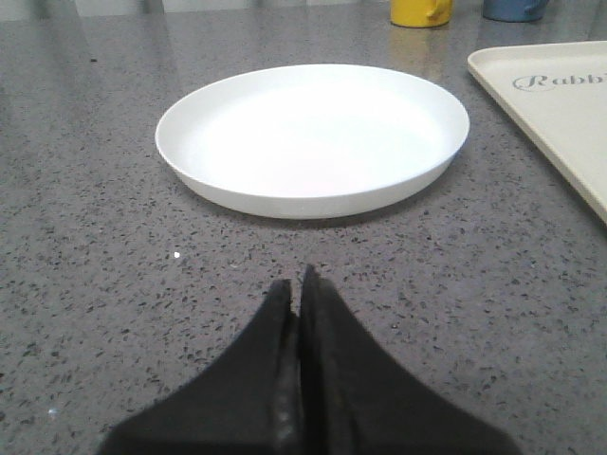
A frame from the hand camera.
Question: The spot at x=211, y=153 or the spot at x=66, y=229: which one is farther away from the camera?
Answer: spot at x=211, y=153

Question: Work out how far the spot at x=580, y=80 is from the camera's viewpoint. Measure in inches.
Answer: 13.8

Question: Is the spot at x=27, y=231 set back farther from the camera than the spot at x=468, y=163? Answer yes or no.
Answer: no

Question: I need to know which is nearer the camera, the spot at x=508, y=84 or the spot at x=215, y=315.
Answer: spot at x=215, y=315

